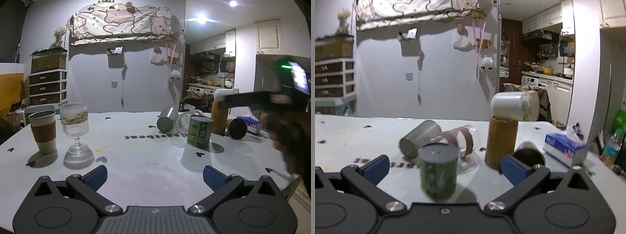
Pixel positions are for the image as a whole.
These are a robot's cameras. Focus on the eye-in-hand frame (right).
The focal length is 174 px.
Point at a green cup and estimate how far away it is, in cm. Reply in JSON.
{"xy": [439, 170], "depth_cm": 26.7}
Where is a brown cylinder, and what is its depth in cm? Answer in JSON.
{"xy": [501, 142], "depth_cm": 35.5}
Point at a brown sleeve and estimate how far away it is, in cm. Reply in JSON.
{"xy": [464, 140], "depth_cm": 39.1}
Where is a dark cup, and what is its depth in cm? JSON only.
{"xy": [529, 156], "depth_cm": 31.4}
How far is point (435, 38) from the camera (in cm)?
114.1
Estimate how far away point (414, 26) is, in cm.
111.1
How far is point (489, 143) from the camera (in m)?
0.376
